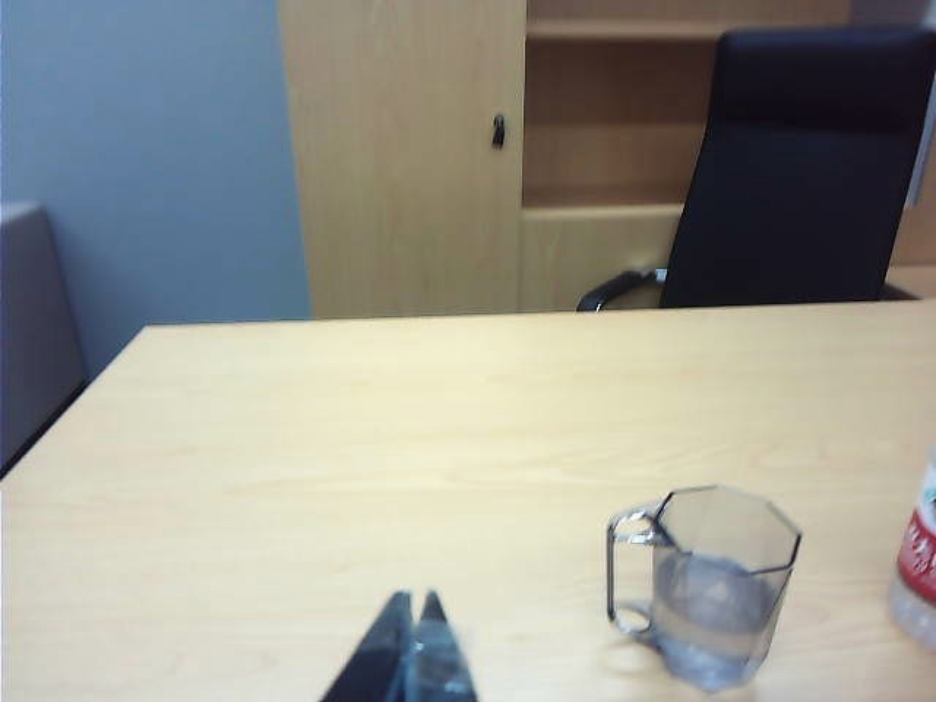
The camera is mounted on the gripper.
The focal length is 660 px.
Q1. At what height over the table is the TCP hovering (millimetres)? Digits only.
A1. 283

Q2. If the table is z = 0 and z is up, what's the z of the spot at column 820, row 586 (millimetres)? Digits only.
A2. 0

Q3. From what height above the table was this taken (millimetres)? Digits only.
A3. 357

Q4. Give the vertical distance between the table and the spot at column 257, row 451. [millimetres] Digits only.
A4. 0

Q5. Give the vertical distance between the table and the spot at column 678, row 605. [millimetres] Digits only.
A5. 61

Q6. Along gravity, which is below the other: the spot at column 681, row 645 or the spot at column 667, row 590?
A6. spot at column 681, row 645

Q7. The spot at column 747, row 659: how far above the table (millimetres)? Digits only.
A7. 28

